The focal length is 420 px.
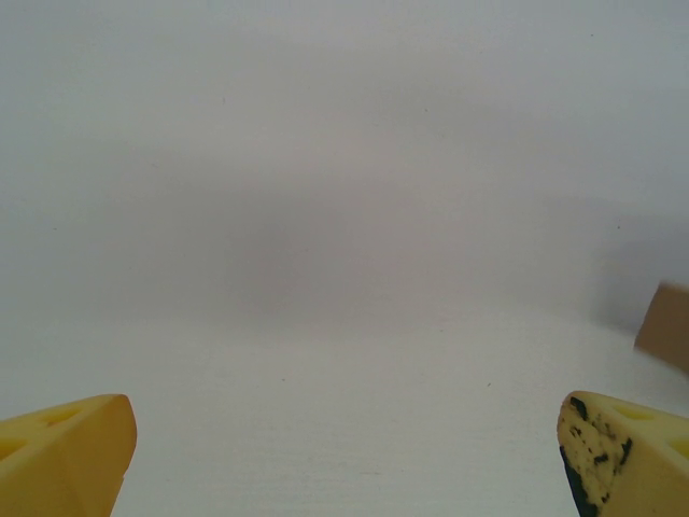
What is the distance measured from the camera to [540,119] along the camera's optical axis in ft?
1.063

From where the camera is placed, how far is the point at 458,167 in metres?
0.296

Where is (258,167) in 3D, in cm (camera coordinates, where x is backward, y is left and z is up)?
(-27.1, 5.3, 5.9)

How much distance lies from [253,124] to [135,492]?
222mm

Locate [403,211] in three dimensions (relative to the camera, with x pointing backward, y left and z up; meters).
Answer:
(-0.278, -0.041, 0.031)

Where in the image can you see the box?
[668, 325]

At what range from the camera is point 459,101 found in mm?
317

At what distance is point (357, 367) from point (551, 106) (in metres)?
0.257

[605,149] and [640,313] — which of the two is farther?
[605,149]

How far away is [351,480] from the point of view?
0.720ft

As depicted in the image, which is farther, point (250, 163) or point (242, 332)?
point (250, 163)

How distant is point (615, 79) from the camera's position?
1.157ft

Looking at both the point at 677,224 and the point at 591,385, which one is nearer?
the point at 591,385

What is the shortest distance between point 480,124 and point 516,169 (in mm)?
43

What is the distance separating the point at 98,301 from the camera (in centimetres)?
22.9

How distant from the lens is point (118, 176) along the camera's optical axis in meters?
0.255

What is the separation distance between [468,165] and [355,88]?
0.322ft

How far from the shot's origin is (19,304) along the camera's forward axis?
22.2cm
